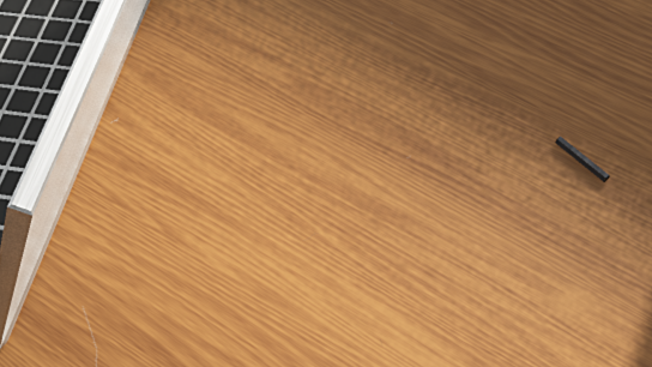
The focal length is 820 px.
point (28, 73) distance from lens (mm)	528
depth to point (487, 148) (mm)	477
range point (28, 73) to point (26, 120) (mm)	36
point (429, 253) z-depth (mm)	446
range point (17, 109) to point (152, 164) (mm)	93
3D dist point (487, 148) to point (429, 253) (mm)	77
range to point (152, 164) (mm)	497
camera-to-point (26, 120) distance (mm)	510
